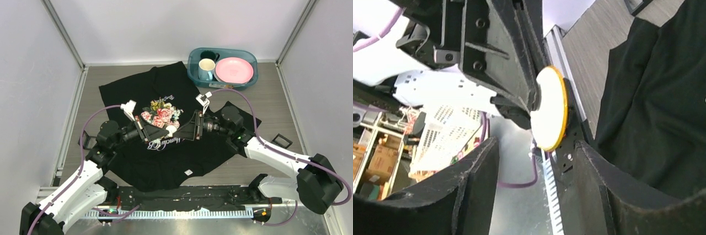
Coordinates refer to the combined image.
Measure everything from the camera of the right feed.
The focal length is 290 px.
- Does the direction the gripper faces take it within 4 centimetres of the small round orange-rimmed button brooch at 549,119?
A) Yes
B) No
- A
